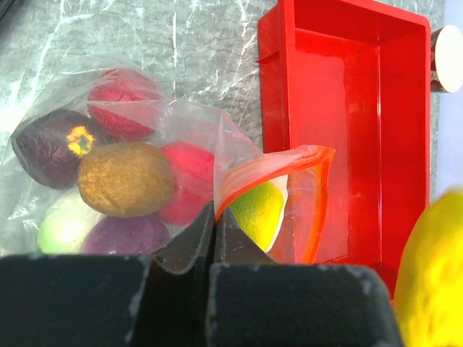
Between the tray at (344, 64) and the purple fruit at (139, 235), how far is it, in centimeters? 40.6 cm
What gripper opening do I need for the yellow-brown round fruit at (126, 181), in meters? 0.080 m
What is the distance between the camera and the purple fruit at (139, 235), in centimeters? 23.5 cm
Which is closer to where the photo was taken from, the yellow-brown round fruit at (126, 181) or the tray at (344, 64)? The yellow-brown round fruit
